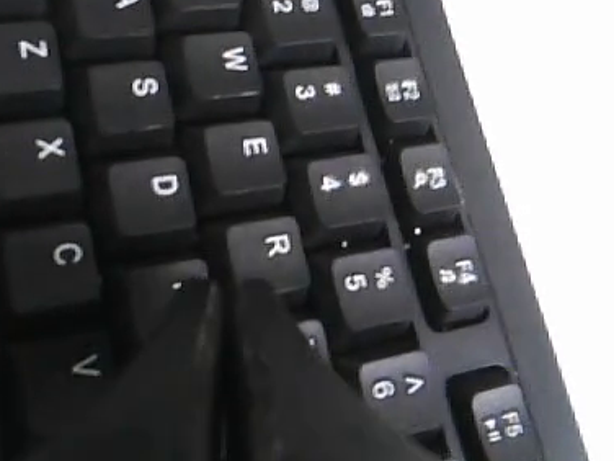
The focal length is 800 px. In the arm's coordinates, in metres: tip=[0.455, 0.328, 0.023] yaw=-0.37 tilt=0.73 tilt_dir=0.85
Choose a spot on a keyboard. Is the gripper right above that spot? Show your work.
Keyboard: at (56, 66)
Going straight down, the gripper lands at: (190, 385)
Error right in the picture ≈ -0.027 m
Error up in the picture ≈ 0.055 m
Picture right, in the arm's axes = (cos(yaw), sin(yaw)) = (cos(-0.37), sin(-0.37)) = (0.932, -0.362)
Picture up, in the arm's axes = (-sin(yaw), cos(yaw)) = (0.362, 0.932)
Move = error right · picture right + error up · picture up = -0.027 · (0.932, -0.362) + 0.055 · (0.362, 0.932) = (-0.005, 0.061) m
New position = tip + move = (0.455, 0.328) + (-0.005, 0.061) = (0.450, 0.389) m
Distance to move = √((-0.005)² + 0.061²) = 0.061 m
Lined up (within 0.02 m)? 0.061 ≥ 0.02, so no
